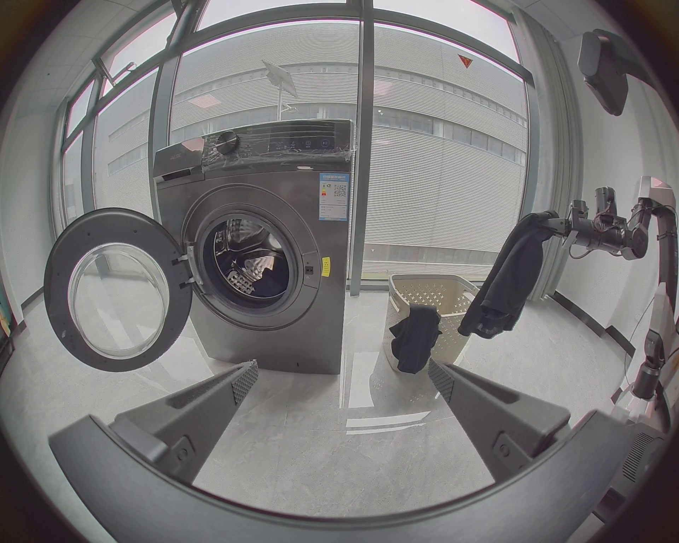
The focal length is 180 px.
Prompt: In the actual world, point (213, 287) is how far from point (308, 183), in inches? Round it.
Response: 17in

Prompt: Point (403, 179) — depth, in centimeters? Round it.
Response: 105cm

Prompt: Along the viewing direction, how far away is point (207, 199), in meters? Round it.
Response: 0.40m

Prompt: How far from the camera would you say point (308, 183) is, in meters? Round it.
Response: 0.39m

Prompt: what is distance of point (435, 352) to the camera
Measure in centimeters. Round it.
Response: 64cm

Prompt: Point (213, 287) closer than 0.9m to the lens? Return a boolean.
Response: True

